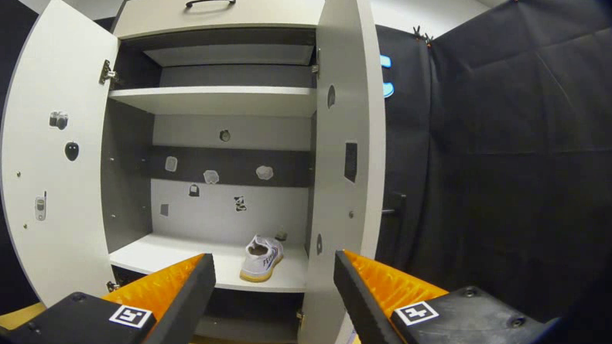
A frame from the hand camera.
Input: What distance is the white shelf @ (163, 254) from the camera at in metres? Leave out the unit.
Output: 0.545
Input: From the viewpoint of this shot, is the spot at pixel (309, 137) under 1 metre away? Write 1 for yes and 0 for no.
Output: 1
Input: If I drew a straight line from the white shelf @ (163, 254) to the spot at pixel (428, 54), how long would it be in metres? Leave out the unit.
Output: 1.443
